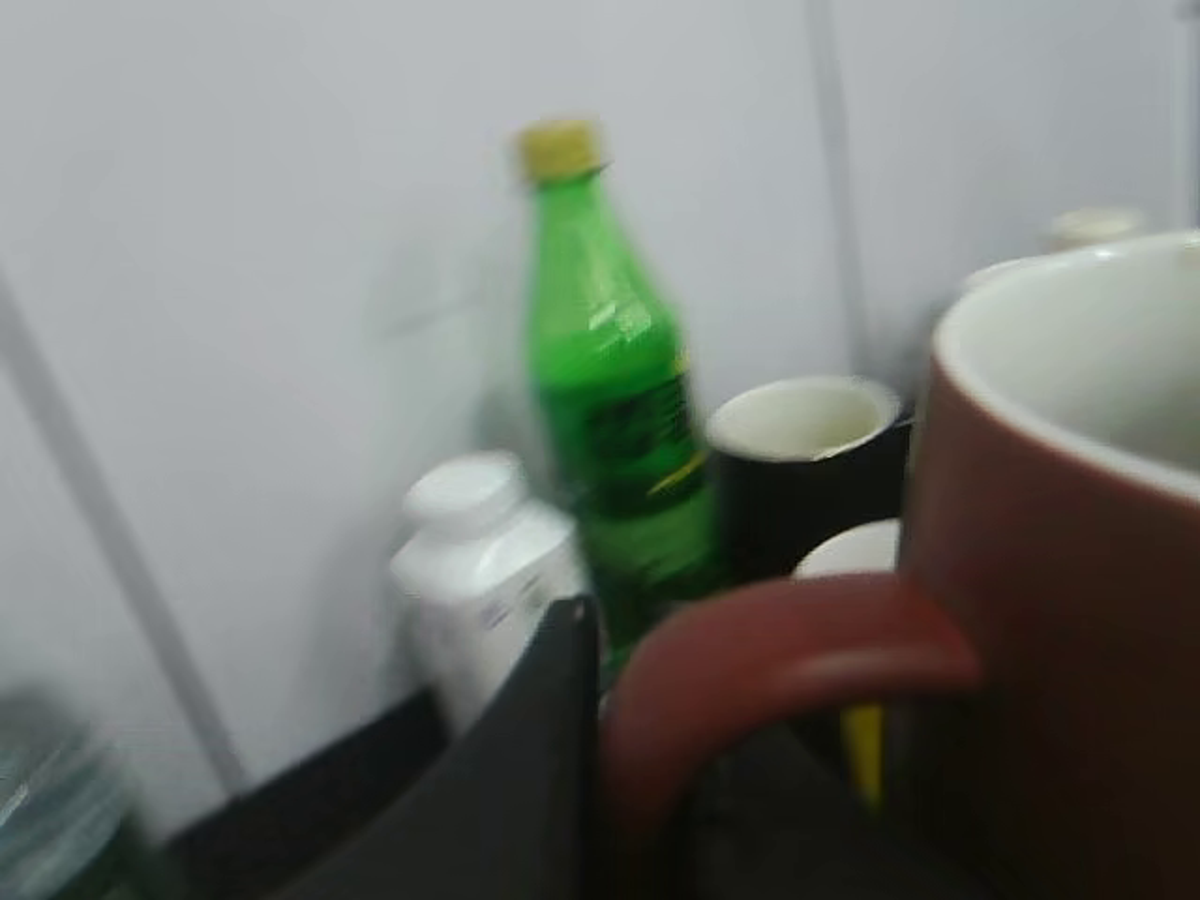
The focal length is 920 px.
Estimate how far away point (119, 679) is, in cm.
33.8
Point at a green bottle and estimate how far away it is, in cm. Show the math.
Position in the image: (610, 402)
Opposite edges: (541, 404), (687, 364)
Size in pixels = √((687 - 541)² + (404 - 364)²) = 151 px
True size ≈ 5.6 cm
Distance = focal length · true size / size in pixels = 920 · 5.6 / 151 = 34.1 cm
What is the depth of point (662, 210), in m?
0.450
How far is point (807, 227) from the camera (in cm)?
51.6
